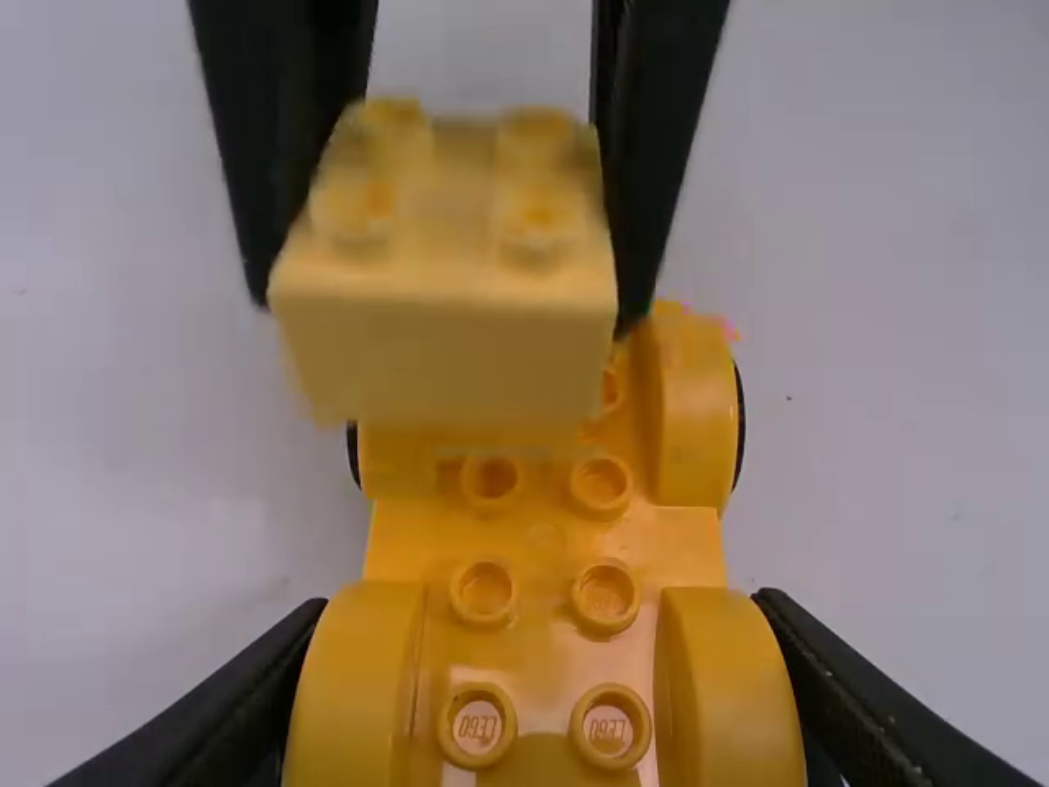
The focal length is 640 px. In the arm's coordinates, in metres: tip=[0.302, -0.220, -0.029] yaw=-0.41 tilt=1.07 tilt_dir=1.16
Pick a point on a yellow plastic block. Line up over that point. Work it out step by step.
Yellow plastic block: at (443, 282)
Where the gripper would land: (541, 632)
Gap right in the picture ≈ -0.010 m
Gap up in the picture ≈ 0.018 m
Picture right, in the arm's axes = (cos(yaw), sin(yaw)) = (cos(-0.41), sin(-0.41)) = (0.917, -0.399)
Picture up, in the arm's axes = (-sin(yaw), cos(yaw)) = (0.399, 0.917)
Move = gap right × picture right + gap up × picture up = -0.010 × (0.917, -0.399) + 0.018 × (0.399, 0.917) = (-0.002, 0.020) m
New position = tip + move = (0.302, -0.220) + (-0.002, 0.020) = (0.300, -0.200) m
Distance to move = √((-0.002)² + 0.020²) = 0.02010 m
Lined up already (within 0.02 m)? 0.02010 ≥ 0.02, so no
